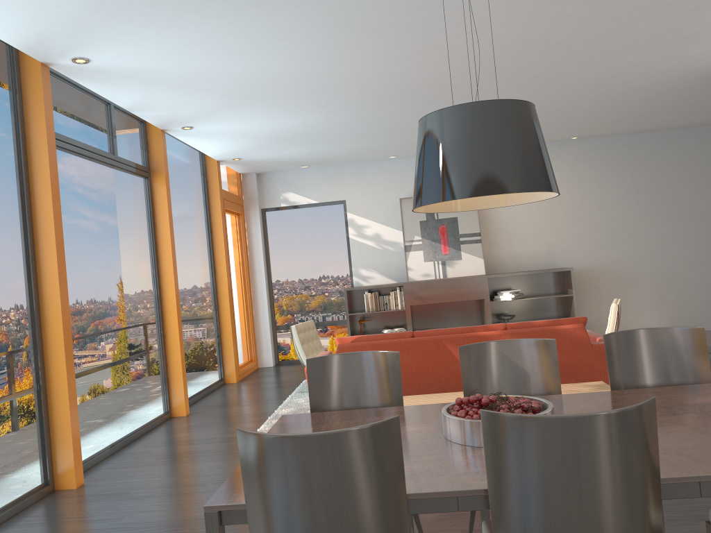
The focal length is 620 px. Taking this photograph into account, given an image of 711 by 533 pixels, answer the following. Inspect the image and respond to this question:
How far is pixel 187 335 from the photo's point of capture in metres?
7.50

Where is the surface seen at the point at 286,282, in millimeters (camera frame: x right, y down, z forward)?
(-1137, 346, 10134)

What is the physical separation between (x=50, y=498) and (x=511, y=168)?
157 inches

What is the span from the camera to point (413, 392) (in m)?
5.12

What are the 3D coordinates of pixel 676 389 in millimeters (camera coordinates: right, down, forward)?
(1466, 587, 2810)

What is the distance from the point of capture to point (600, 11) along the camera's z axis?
4.58 metres

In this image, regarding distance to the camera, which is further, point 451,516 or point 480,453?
point 451,516

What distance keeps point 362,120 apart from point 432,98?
0.98 m

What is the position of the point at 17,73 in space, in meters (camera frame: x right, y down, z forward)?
(-2.48, -1.38, 4.53)

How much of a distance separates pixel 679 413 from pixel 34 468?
4113 millimetres

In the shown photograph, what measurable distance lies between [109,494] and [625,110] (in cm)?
727

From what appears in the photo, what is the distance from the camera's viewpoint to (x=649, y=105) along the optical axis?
308 inches

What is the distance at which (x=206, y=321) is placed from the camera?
822cm

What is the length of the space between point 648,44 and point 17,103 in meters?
5.20

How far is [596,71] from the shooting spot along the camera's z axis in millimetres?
6110

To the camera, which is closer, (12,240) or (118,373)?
(12,240)

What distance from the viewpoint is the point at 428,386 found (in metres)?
5.10

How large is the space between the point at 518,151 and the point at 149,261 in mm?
5244

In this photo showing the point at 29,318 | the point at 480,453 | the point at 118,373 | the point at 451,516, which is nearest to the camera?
the point at 480,453

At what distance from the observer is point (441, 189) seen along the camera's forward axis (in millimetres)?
2210

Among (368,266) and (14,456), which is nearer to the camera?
(14,456)

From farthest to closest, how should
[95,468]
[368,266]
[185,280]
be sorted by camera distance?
[368,266]
[185,280]
[95,468]

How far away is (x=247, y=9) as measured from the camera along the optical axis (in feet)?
13.1
